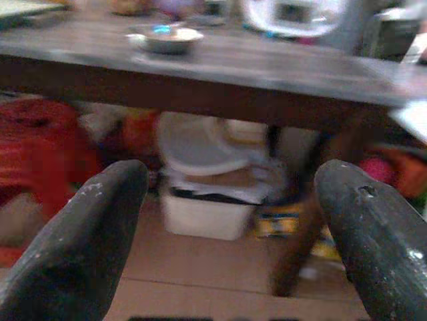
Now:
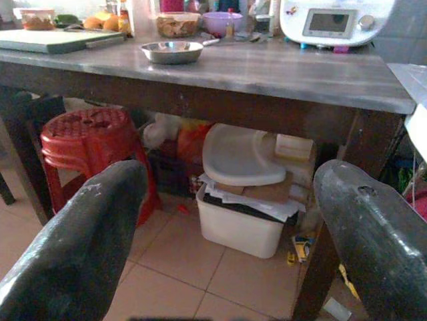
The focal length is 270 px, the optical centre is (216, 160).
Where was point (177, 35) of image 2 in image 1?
[131, 12]
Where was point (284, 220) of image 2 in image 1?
[257, 202]
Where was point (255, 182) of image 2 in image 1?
[223, 169]
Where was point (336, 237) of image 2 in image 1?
on the gripper
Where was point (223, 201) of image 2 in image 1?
[198, 193]
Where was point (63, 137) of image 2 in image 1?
out of view
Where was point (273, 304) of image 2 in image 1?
[253, 280]
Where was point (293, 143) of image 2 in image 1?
[250, 127]
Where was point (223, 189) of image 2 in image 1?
[194, 181]
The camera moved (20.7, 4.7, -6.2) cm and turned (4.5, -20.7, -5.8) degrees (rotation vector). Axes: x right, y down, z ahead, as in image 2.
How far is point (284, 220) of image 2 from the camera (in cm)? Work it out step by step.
In image 1: (257, 202)
Lens distortion: small
Corrected for the turn = (257, 202) rotated by (-4.5, 20.7, 5.8) degrees = (363, 241)
Disparity in x = 363 - 284 = 79 px
Pixels from centre = 363 - 216 = 147 px
Depth = (focal length * move right - pixels from centre * move ahead) / disparity = (270 * 20.7 - 147 * (-6.2)) / 79 = (5589 - (-911.4)) / 79 = 6500.4 / 79 = 82.3 cm
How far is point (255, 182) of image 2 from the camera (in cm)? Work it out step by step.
In image 1: (223, 169)
Lens distortion: small
Corrected for the turn = (223, 169) rotated by (-4.5, 20.7, 5.8) degrees = (324, 198)
Disparity in x = 324 - 255 = 69 px
Pixels from centre = 324 - 216 = 108 px
Depth = (focal length * move right - pixels from centre * move ahead) / disparity = (270 * 20.7 - 108 * (-6.2)) / 69 = (5589 - (-669.6)) / 69 = 6258.6 / 69 = 90.7 cm
